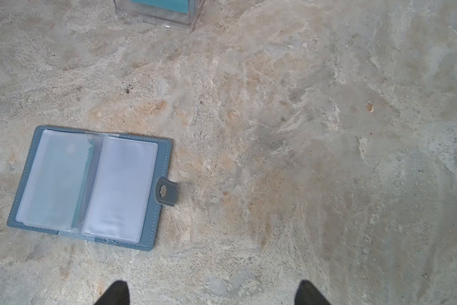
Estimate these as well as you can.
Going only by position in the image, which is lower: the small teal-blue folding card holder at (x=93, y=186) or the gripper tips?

The gripper tips.

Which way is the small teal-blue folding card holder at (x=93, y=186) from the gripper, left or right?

Left.

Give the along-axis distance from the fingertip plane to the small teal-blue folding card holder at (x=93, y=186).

Roughly 0.162 meters.

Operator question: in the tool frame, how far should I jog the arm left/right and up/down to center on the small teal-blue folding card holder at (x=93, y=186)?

0.113 meters left, then 0.066 meters down.

